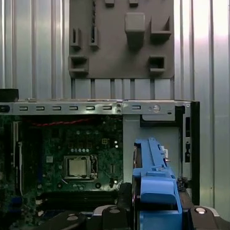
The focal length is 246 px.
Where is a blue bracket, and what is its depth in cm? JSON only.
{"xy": [153, 187], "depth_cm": 12.0}
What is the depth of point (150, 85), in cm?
49.0
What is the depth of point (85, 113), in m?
0.32
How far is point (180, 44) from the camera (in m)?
0.49
